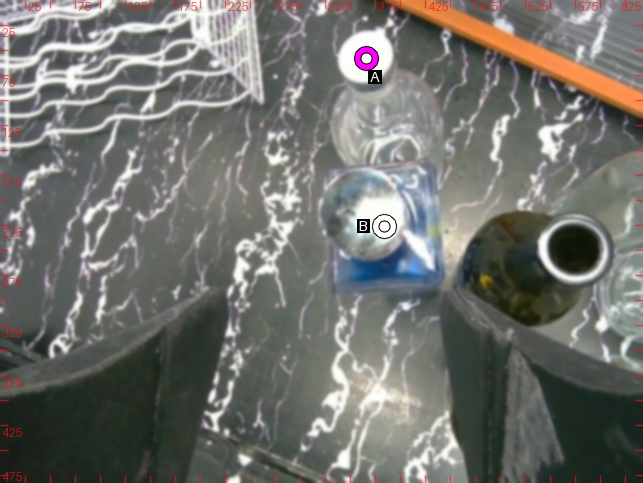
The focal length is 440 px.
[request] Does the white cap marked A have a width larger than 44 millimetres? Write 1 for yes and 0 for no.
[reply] 0
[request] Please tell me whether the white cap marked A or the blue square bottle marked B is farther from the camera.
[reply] white cap
